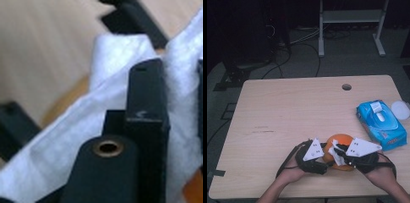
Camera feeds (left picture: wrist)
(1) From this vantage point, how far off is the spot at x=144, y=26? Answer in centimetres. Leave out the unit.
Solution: 15.6
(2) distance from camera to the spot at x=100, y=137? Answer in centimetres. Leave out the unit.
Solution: 7.1
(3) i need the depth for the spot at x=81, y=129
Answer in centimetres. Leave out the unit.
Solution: 8.4
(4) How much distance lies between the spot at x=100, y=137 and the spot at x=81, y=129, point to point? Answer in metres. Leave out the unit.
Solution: 0.014
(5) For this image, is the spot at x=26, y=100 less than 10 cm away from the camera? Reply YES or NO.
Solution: NO
